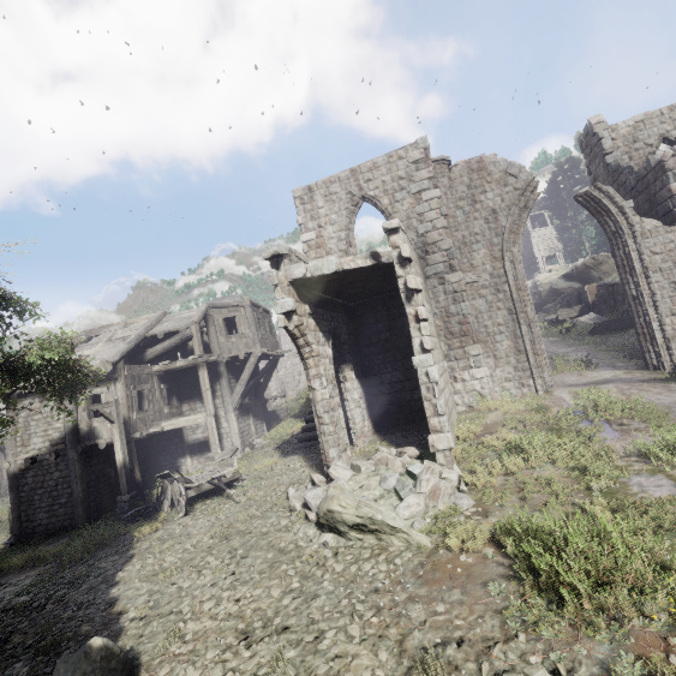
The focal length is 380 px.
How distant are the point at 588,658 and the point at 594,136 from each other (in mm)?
20235

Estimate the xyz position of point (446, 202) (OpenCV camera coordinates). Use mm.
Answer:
(4218, -5316, 15081)

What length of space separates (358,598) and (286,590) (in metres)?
1.41

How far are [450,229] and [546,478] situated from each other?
10.00m

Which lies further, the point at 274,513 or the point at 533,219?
the point at 533,219

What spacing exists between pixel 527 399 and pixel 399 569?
9.64 metres

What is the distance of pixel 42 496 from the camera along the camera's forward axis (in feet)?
50.5

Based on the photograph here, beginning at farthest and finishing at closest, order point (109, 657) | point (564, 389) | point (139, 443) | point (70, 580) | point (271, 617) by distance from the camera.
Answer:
point (139, 443), point (564, 389), point (70, 580), point (271, 617), point (109, 657)

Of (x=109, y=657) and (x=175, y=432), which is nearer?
(x=109, y=657)

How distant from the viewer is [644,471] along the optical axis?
7077mm

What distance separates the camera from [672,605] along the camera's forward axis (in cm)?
436

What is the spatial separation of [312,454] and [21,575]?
9.33m

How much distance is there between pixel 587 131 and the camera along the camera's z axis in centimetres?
1789

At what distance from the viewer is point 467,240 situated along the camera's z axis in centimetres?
1500

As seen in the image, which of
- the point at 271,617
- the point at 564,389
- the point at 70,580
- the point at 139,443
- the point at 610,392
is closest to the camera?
the point at 271,617

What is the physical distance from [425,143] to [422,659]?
15.8 meters

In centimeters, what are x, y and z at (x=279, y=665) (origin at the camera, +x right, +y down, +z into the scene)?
(-73, 407, 479)

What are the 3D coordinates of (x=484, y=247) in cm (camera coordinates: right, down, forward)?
(561, -346, 1481)

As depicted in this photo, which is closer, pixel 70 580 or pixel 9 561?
pixel 70 580

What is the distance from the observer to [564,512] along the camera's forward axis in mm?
6628

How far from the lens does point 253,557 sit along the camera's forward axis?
25.8ft

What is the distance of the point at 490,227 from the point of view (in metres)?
14.8

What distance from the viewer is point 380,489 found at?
8488 mm
